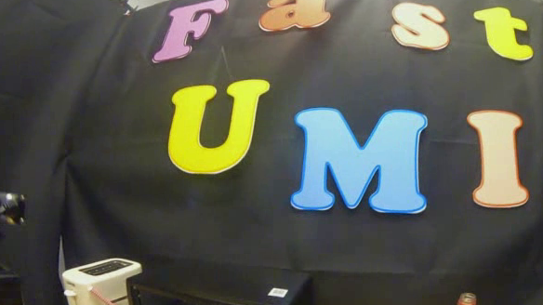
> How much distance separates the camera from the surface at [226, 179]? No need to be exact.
about 77 centimetres
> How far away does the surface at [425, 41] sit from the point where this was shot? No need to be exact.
about 71 centimetres
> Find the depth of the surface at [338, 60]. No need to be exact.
about 75 centimetres
